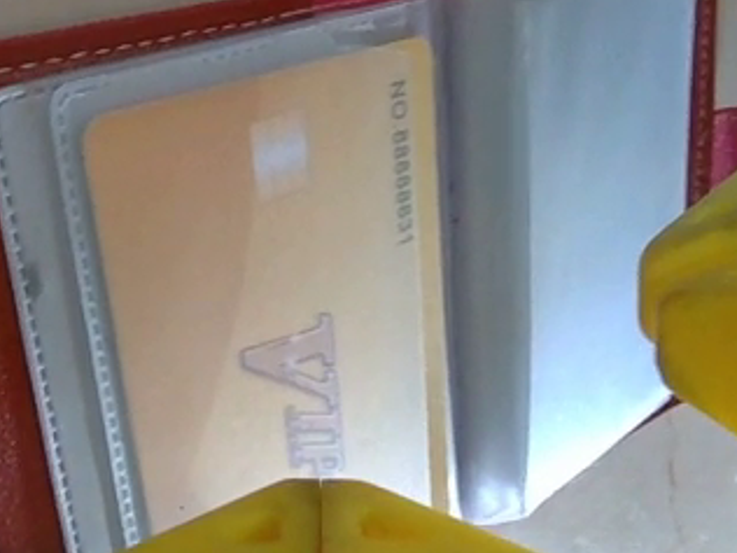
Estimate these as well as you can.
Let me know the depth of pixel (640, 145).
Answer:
That's 16.5 cm.
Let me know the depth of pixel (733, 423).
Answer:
That's 11.7 cm.
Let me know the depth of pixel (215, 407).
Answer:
That's 11.8 cm.
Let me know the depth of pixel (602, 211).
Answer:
That's 16.3 cm.
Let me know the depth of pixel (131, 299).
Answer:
That's 10.5 cm.
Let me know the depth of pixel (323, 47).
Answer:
That's 11.6 cm.
